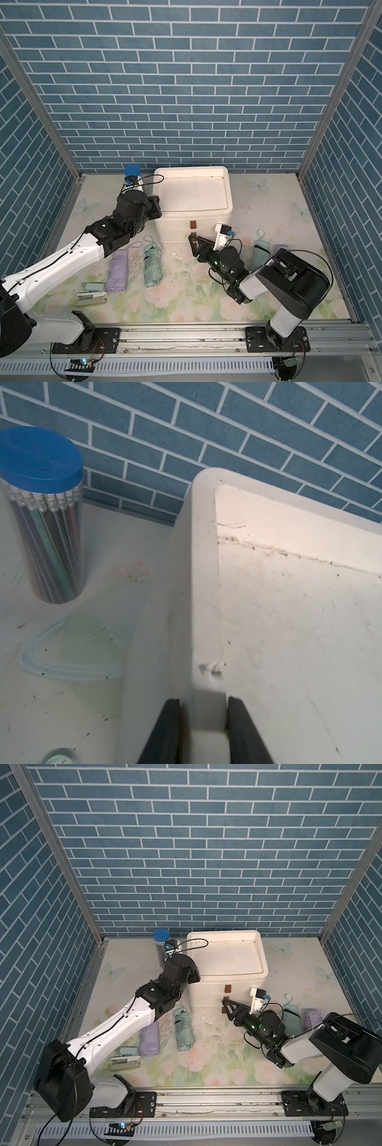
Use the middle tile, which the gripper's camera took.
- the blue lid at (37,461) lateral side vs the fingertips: left
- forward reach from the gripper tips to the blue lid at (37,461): 15.2 centimeters
